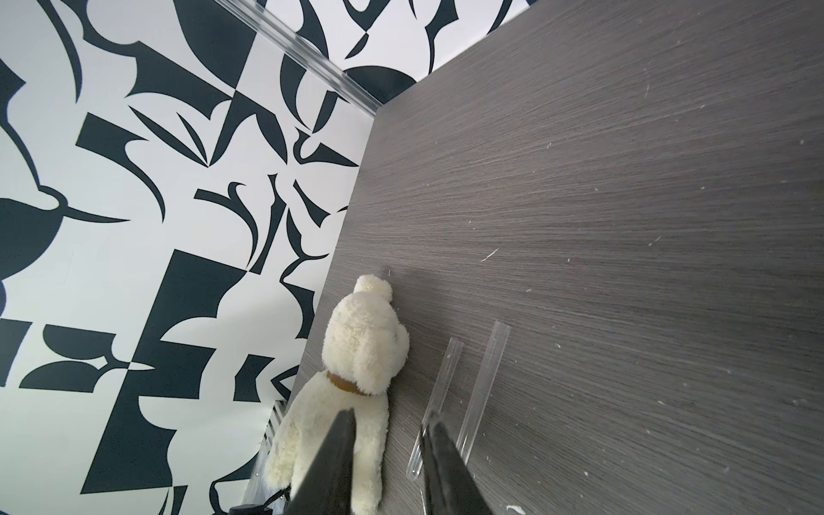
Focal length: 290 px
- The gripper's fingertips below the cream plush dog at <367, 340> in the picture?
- Yes.
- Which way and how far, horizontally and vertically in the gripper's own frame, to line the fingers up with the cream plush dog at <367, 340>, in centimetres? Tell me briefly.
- It's 3.4 cm left and 12.3 cm down.
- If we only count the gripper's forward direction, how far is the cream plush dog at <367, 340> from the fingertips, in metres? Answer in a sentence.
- The fingertips would draw even with the cream plush dog at <367, 340> after a forward move of 0.179 m.
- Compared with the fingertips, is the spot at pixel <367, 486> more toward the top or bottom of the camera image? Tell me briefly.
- The spot at pixel <367, 486> is closer to the bottom edge than the fingertips.
